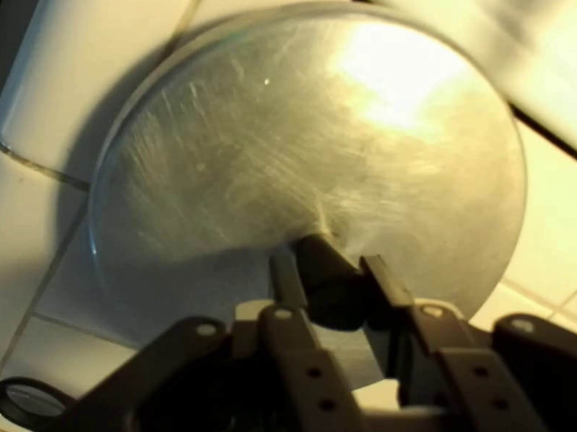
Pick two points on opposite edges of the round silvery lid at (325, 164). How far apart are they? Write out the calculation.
True span ≈ 14.0 cm
Opposite edges: (92, 183), (520, 149)
Span in the image = √((520 − 92)² + (183 − 149)²) = 429 px
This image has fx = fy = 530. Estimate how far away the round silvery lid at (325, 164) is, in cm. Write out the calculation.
Depth = focal length × true span ÷ span in the image = 530 × 14.0 ÷ 429 = 17.3 cm
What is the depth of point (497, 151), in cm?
17.5
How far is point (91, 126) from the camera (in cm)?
18.6
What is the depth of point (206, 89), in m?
0.16
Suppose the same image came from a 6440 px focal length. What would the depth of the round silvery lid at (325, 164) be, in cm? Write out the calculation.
Depth = focal length × true span ÷ span in the image = 6440 × 14.0 ÷ 429 = 210.2 cm
